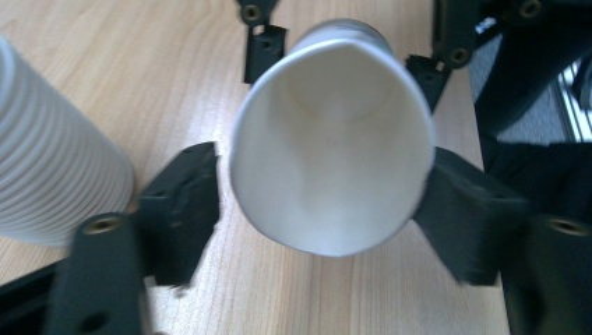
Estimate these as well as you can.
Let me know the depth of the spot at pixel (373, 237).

~4.2 in.

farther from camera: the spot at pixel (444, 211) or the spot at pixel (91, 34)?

The spot at pixel (91, 34).

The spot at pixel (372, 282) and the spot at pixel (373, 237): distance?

~3.4 in.

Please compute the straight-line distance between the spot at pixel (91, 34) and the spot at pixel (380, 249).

~11.1 in.

